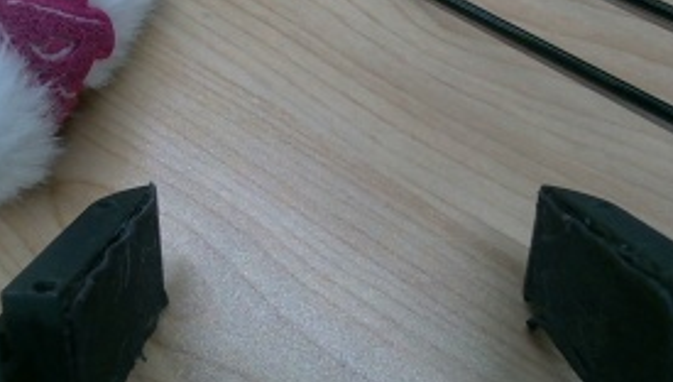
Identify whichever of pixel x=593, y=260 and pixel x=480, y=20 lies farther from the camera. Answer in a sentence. Between pixel x=593, y=260 and pixel x=480, y=20, the one lying at greater depth is pixel x=480, y=20.
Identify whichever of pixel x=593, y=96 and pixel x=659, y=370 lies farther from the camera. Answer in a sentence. Between pixel x=593, y=96 and pixel x=659, y=370, the one lying at greater depth is pixel x=593, y=96.
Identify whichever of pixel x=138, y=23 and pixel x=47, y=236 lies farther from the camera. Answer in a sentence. Between pixel x=138, y=23 and pixel x=47, y=236, the one lying at greater depth is pixel x=138, y=23.
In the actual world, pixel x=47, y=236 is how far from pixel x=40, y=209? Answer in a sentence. Between pixel x=47, y=236 and pixel x=40, y=209, the distance is 0.7 cm.
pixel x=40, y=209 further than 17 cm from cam Nope
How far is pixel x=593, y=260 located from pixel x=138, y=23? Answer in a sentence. distance from pixel x=593, y=260 to pixel x=138, y=23 is roughly 11.2 cm
